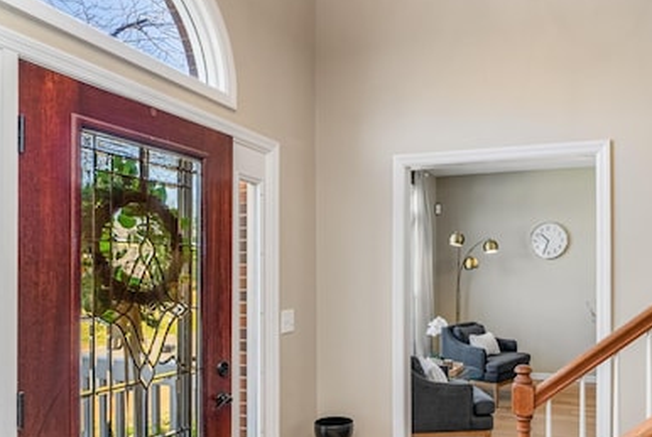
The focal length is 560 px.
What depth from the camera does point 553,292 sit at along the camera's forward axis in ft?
22.2

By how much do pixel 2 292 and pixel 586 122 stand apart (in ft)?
8.59

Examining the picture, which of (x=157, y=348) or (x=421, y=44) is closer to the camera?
(x=157, y=348)

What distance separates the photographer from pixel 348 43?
136 inches

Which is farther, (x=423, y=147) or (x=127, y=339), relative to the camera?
(x=423, y=147)

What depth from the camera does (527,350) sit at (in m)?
6.87

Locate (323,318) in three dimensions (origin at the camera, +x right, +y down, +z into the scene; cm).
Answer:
(-1, 61, 339)

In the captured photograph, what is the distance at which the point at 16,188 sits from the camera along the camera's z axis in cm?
177

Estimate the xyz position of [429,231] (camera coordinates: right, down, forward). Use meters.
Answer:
(1.38, 0.19, 7.26)

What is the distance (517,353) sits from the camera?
645cm

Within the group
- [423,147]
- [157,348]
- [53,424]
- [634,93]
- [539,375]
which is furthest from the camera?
[539,375]

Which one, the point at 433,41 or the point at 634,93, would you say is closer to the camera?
the point at 634,93

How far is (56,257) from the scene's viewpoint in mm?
1879

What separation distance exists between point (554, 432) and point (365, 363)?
2.43 metres

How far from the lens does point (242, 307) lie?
9.08 feet

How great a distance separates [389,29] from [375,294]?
1.55 meters

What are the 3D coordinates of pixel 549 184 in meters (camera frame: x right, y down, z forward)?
(2.87, -0.43, 6.90)

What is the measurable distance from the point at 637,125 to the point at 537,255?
4479 millimetres

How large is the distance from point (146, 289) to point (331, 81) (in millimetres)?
1824

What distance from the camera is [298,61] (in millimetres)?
3336

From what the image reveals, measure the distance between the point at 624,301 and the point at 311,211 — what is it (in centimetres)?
181

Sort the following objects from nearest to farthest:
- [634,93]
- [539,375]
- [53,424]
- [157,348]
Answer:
[53,424], [157,348], [634,93], [539,375]

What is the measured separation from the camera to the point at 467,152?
3.08 m
